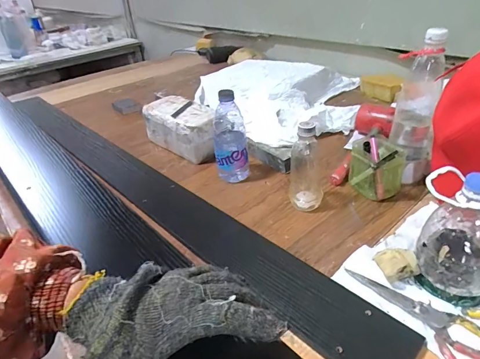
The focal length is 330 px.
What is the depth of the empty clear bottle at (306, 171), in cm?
61.9
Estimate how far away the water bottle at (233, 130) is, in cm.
70.7
